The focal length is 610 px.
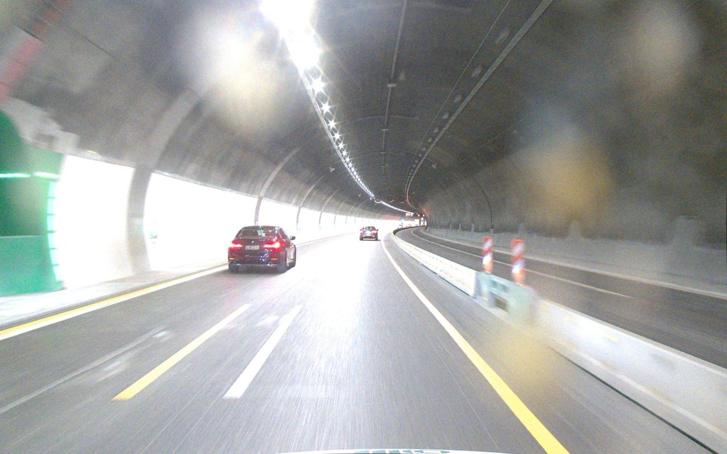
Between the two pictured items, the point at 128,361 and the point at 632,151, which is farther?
the point at 632,151

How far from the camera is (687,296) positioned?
1377 centimetres

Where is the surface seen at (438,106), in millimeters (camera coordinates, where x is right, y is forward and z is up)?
(3842, 34031, 6186)

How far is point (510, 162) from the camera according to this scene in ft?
118

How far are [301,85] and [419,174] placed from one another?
48.6 m

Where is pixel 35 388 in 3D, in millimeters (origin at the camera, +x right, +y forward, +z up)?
(-3124, 5707, -1470)

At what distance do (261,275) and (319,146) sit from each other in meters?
25.3

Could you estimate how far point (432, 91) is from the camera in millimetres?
30803

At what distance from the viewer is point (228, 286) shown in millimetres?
15212

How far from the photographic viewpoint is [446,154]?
1917 inches

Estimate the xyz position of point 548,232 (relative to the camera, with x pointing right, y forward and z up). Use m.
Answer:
(9.66, 33.06, -0.44)

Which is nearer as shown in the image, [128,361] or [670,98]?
[128,361]

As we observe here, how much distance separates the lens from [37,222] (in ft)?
43.2

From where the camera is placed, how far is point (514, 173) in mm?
36971

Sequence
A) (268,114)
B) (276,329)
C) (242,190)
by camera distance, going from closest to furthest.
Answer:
(276,329) < (268,114) < (242,190)

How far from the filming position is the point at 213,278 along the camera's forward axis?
696 inches

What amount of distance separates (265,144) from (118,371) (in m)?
25.1

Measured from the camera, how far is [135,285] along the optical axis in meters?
14.7

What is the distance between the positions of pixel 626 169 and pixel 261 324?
17.4 meters

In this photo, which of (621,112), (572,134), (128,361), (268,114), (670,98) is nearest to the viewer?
(128,361)

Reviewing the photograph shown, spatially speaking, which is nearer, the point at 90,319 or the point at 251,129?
the point at 90,319

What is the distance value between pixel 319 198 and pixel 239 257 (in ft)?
167

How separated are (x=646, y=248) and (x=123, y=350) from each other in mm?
18706
